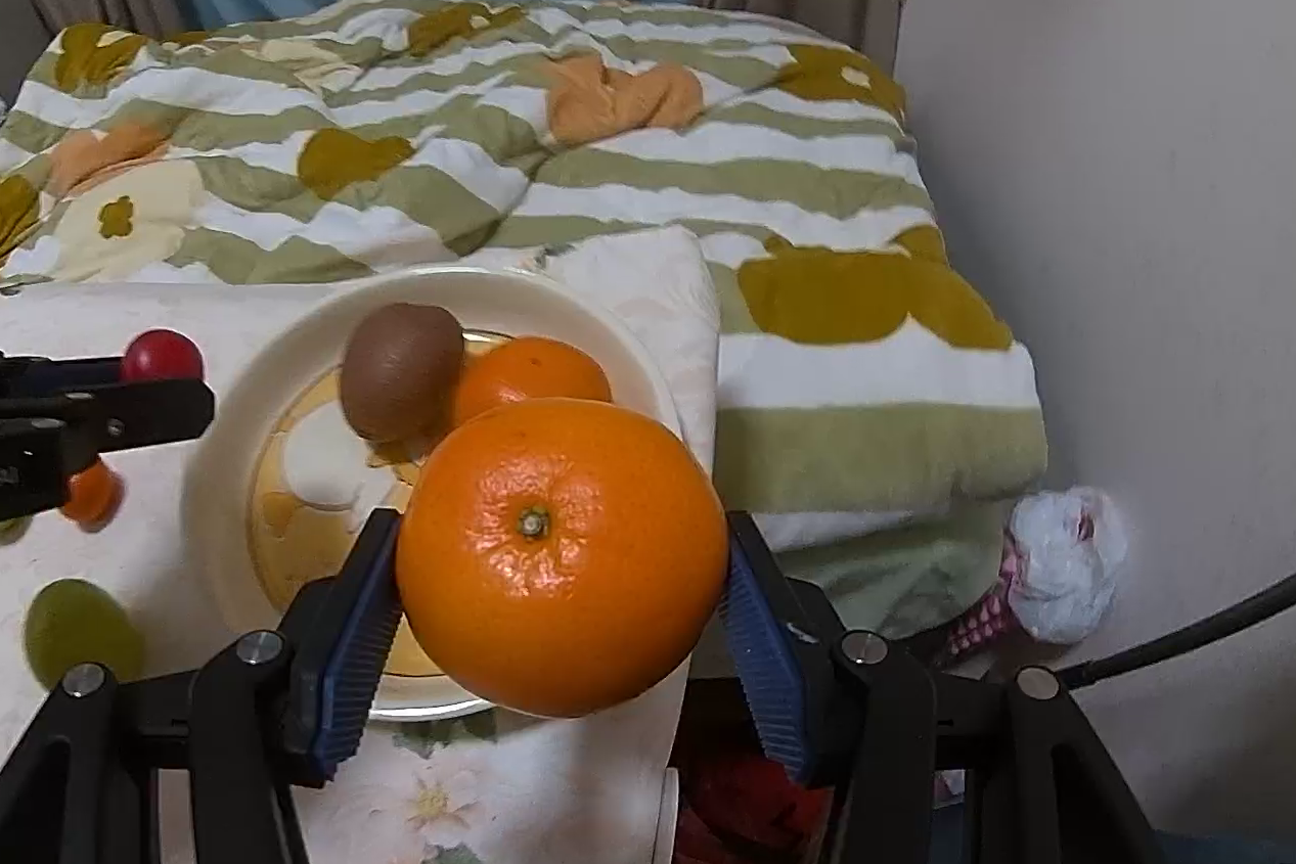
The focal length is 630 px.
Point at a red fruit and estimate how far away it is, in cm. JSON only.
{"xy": [160, 353], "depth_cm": 16.6}
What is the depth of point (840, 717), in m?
0.063
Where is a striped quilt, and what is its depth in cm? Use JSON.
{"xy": [393, 127], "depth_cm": 80.9}
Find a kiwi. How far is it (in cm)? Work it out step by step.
Location: (404, 353)
Edges: (394, 441), (408, 303)
Apparent size = √((408 − 394)² + (441 − 303)²) = 139 px
Actual size ≈ 5.7 cm
Depth = focal length × actual size / apparent size = 630 × 5.7 / 139 = 25.8 cm
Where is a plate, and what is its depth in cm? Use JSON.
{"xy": [506, 302], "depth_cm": 28.8}
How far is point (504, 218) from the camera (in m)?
0.669
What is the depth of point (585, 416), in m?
0.108
